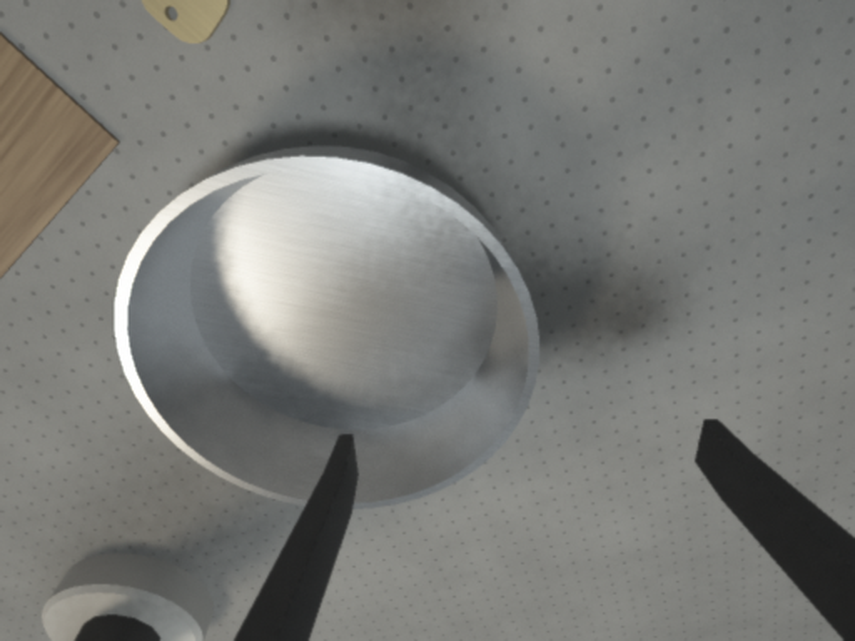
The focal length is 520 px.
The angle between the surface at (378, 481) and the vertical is 3°.
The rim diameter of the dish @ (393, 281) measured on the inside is 0.14 m.
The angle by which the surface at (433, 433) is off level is 76°.
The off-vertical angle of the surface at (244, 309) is 90°.
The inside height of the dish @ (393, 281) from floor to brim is 0.04 m.
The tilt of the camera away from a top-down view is 30°.
